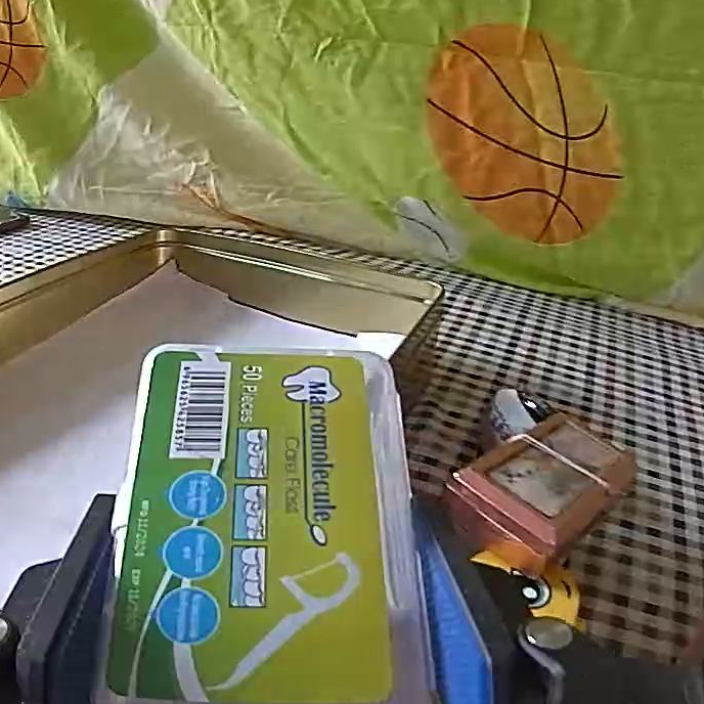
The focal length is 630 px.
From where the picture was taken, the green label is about 4 in away.
